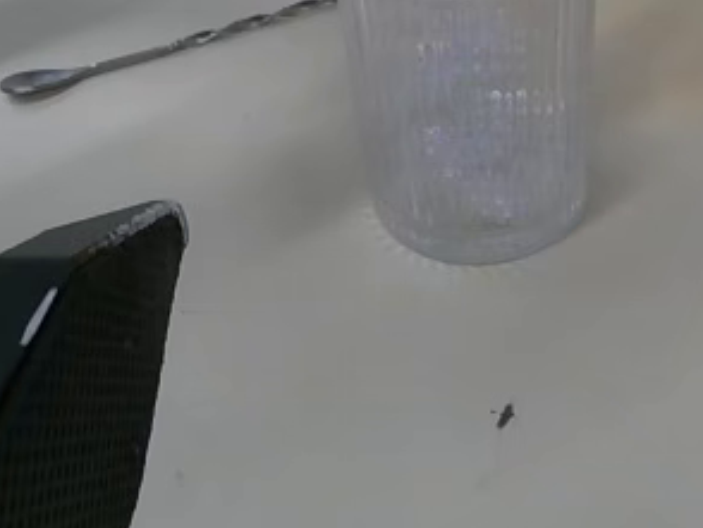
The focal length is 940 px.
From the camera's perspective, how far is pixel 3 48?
377 millimetres

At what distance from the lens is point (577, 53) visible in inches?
9.32

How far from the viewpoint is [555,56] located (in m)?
0.230

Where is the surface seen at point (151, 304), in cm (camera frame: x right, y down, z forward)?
(-2.0, 0.4, 9.7)

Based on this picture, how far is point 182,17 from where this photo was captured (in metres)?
0.378

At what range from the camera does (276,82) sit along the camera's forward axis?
0.344m

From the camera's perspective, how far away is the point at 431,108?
0.231 metres

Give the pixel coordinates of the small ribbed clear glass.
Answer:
[467,53]

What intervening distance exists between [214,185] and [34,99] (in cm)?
9.2

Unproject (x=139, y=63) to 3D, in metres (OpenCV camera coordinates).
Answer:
(-0.082, -0.078, 0.361)

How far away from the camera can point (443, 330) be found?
10.37 inches

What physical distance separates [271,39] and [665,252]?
175mm

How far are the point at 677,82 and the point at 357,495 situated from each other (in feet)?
0.608

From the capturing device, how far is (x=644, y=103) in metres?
0.313

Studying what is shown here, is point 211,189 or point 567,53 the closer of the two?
point 567,53

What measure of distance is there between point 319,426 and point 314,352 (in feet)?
0.078
